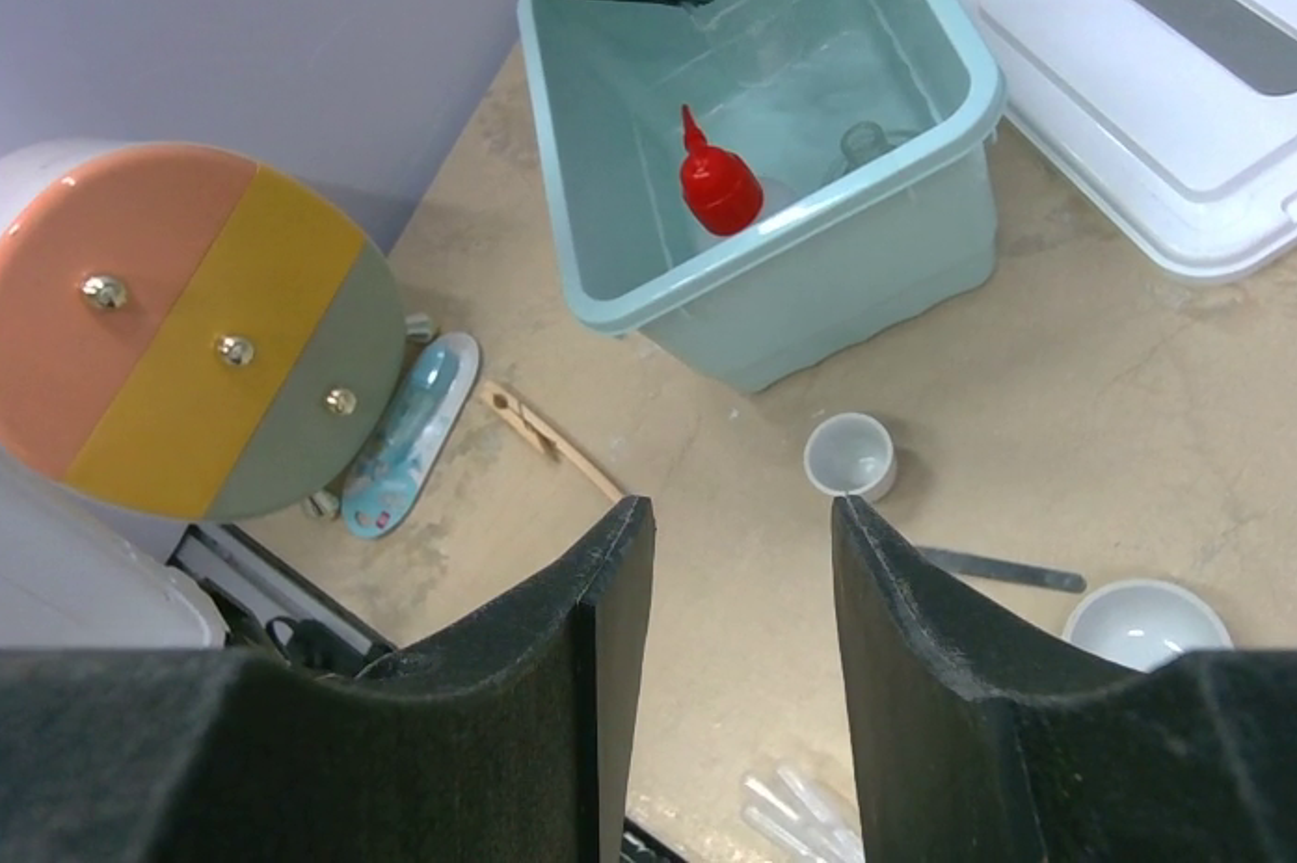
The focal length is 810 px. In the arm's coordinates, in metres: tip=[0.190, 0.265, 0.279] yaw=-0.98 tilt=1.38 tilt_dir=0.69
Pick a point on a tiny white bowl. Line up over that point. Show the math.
Tiny white bowl: pixel (1137, 622)
Where the gripper would land: (1010, 702)
Offset right in the picture ≈ 0.060 m
Offset up in the picture ≈ 0.027 m
Picture right, in the arm's axes = (cos(yaw), sin(yaw)) = (cos(-0.98), sin(-0.98)) = (0.557, -0.830)
Picture up, in the arm's axes = (-sin(yaw), cos(yaw)) = (0.830, 0.557)
Move = offset right × picture right + offset up × picture up = 0.060 × (0.557, -0.830) + 0.027 × (0.830, 0.557) = (0.056, -0.035) m
New position = tip + move = (0.190, 0.265) + (0.056, -0.035) = (0.246, 0.230) m
Length of the move = √(0.056² + (-0.035)²) = 0.066 m
Already lined up (within 0.02 m)? 0.066 ≥ 0.02, so no
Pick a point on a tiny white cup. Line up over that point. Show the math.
Tiny white cup: pixel (853, 467)
Where the gripper would land: (1010, 702)
Offset right in the picture ≈ -0.060 m
Offset up in the picture ≈ 0.119 m
Picture right, in the arm's axes = (cos(yaw), sin(yaw)) = (cos(-0.98), sin(-0.98)) = (0.557, -0.830)
Picture up, in the arm's axes = (-sin(yaw), cos(yaw)) = (0.830, 0.557)
Move = offset right × picture right + offset up × picture up = -0.060 × (0.557, -0.830) + 0.119 × (0.830, 0.557) = (0.065, 0.116) m
New position = tip + move = (0.190, 0.265) + (0.065, 0.116) = (0.255, 0.381) m
Length of the move = √(0.065² + 0.116²) = 0.133 m
Already lined up (within 0.02 m)? 0.133 ≥ 0.02, so no
